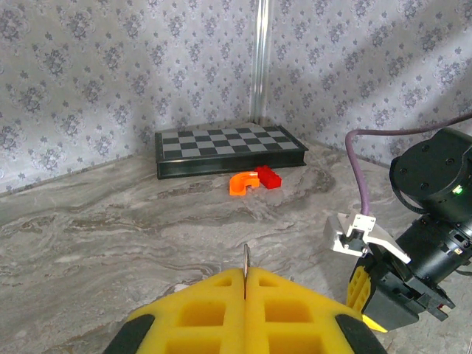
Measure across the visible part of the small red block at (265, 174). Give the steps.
Real span ≈ 6.6 cm
Edges: (256, 167), (278, 186)
Apparent span = √((278 − 256)² + (186 − 167)²) = 29 px
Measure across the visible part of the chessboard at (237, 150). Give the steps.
Real span ≈ 35.1 cm
Edges: (156, 156), (304, 146)
Apparent span = √((304 − 156)² + (156 − 146)²) = 148 px
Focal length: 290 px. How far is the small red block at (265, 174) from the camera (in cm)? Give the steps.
Depth = focal length × real span / apparent span = 290 × 6.6 / 29 = 66.0 cm
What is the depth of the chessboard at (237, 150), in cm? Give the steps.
Depth = focal length × real span / apparent span = 290 × 35.1 / 148 = 68.8 cm
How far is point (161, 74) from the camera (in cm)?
74.2
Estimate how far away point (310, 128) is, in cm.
93.5
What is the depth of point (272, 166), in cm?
69.1
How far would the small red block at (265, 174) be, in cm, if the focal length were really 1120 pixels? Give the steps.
Depth = focal length × real span / apparent span = 1120 × 6.6 / 29 = 254.9 cm
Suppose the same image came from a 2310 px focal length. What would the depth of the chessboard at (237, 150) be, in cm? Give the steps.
Depth = focal length × real span / apparent span = 2310 × 35.1 / 148 = 547.8 cm
